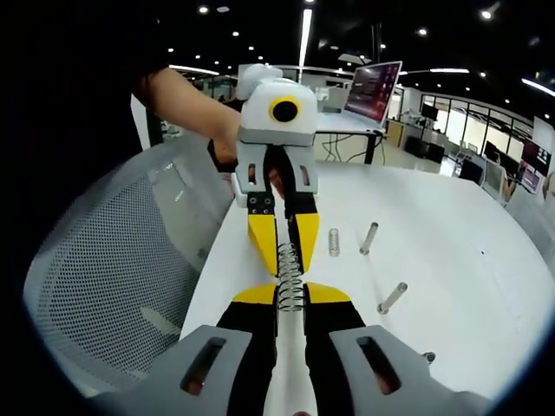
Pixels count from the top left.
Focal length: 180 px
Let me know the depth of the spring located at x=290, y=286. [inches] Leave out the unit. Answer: 4.8
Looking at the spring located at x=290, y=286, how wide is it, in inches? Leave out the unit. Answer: 0.6
